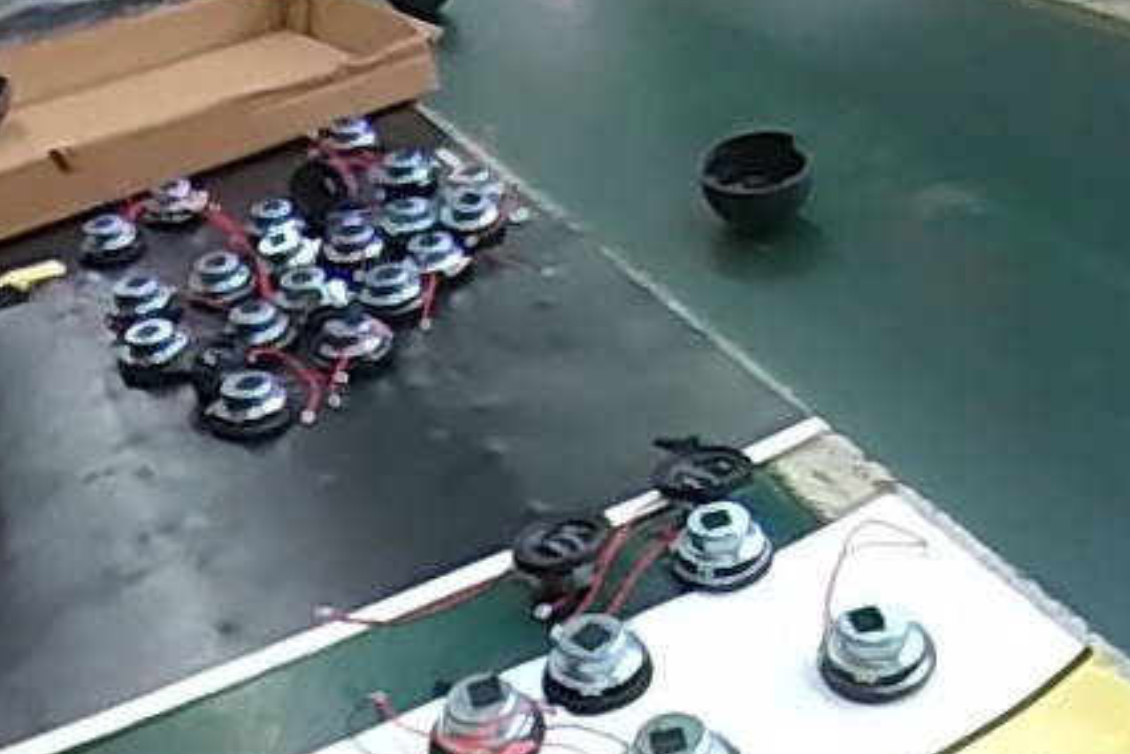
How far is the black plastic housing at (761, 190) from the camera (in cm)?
79.0
